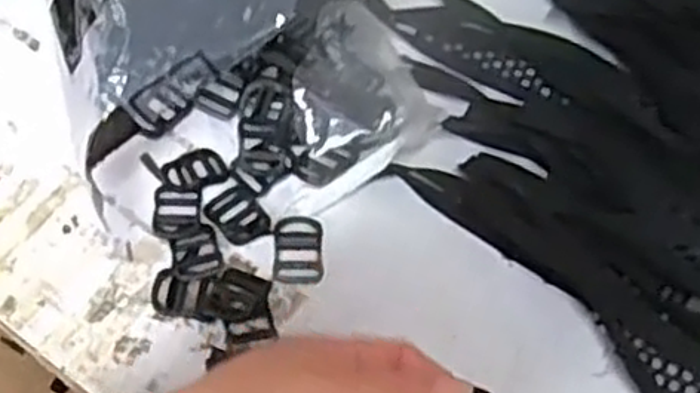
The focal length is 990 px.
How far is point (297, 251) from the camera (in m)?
0.53
